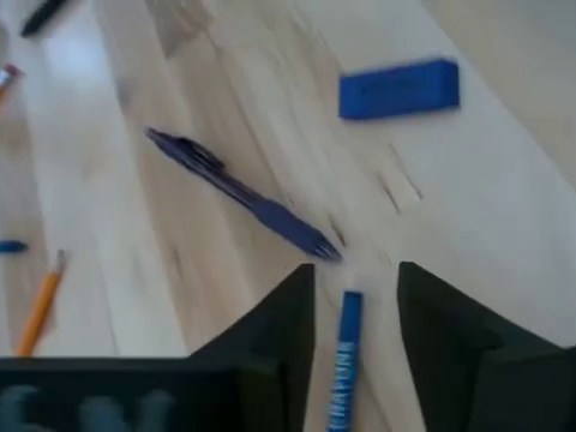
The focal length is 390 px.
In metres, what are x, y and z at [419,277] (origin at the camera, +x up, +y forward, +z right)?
(-0.015, 0.091, 0.031)

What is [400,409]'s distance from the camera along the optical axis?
145 mm

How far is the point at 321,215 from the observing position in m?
0.179

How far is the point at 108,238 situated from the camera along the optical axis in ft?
0.797

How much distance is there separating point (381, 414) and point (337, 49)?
16.7 cm

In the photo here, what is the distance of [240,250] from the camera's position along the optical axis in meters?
0.196

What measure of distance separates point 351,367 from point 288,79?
14.4 centimetres

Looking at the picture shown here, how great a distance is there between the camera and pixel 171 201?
22.6cm

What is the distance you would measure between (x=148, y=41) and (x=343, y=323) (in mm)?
229

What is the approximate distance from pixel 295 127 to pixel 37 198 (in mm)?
206

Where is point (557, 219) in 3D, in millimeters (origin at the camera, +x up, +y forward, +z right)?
(-1, 134, 97)

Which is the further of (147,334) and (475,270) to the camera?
(147,334)

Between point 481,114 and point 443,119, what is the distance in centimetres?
1.5

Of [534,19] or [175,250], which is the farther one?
[175,250]

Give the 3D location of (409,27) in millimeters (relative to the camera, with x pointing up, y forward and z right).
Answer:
(88, 179, 57)

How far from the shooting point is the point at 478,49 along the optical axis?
162 millimetres

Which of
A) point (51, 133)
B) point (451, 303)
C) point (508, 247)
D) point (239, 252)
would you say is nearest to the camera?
point (451, 303)

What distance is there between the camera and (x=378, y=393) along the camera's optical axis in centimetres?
15.0

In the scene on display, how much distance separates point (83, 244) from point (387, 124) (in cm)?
20.0

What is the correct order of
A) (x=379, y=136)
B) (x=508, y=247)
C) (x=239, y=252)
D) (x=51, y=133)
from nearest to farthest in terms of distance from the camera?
(x=508, y=247) < (x=379, y=136) < (x=239, y=252) < (x=51, y=133)

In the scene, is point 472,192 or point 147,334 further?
point 147,334

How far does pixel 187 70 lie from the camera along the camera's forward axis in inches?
9.62

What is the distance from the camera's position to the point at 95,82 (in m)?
0.287
